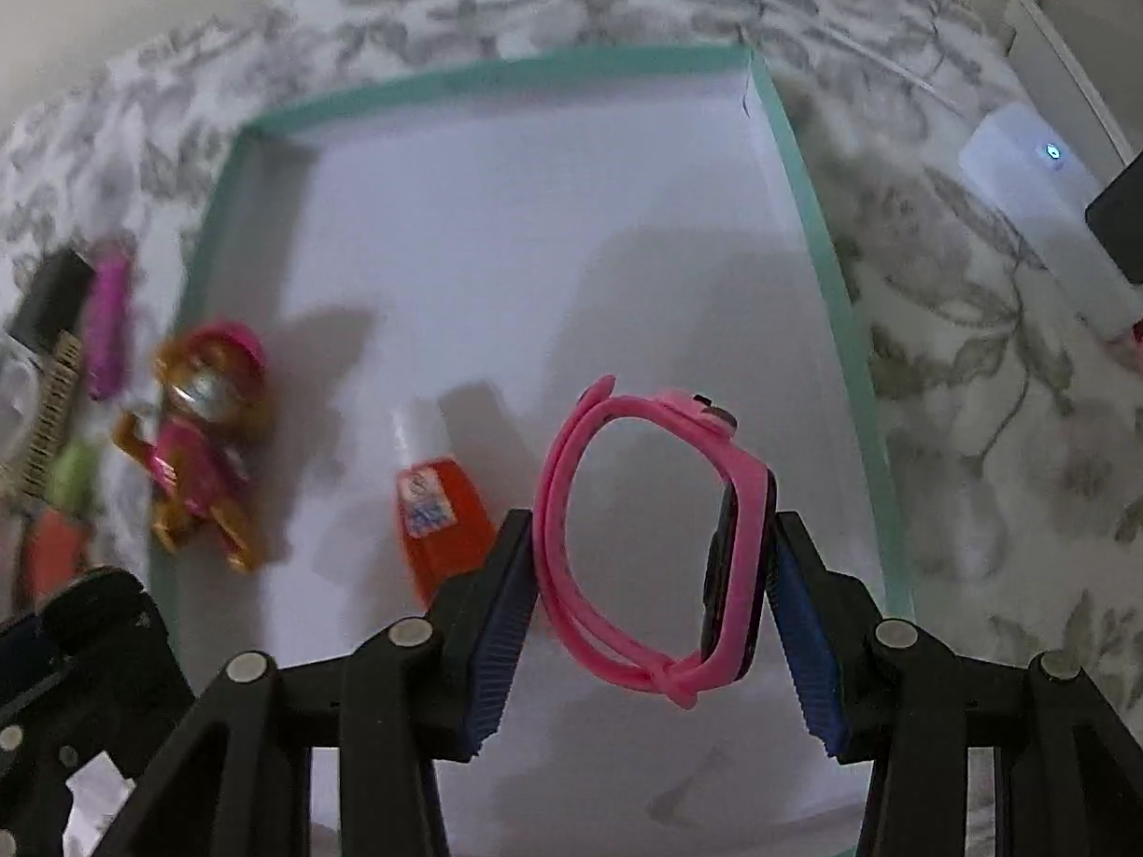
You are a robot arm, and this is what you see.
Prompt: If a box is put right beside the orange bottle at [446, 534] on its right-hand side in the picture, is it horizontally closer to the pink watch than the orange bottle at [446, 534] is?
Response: yes

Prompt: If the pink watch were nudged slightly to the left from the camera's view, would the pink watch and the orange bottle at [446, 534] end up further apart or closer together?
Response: closer together

